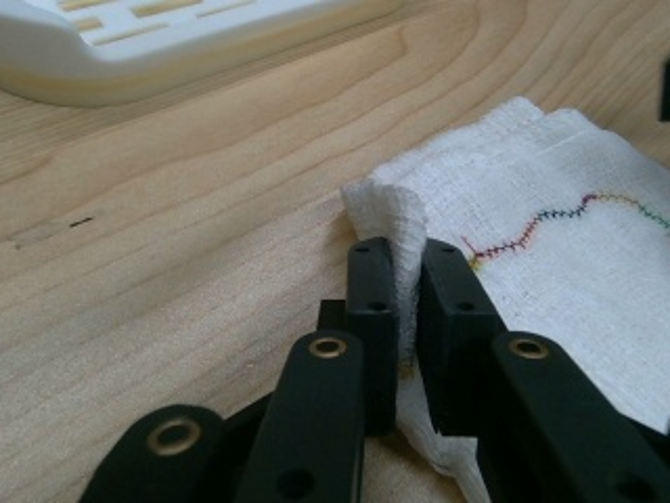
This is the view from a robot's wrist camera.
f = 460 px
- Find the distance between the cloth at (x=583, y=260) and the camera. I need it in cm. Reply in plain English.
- The image puts the cloth at (x=583, y=260) at a depth of 12.4cm.
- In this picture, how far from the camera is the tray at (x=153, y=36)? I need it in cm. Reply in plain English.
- The depth of the tray at (x=153, y=36) is 12.8cm.
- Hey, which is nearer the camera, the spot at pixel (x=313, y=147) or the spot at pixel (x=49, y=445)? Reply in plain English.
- Comparing the spot at pixel (x=313, y=147) with the spot at pixel (x=49, y=445), the nearer to the camera is the spot at pixel (x=49, y=445).
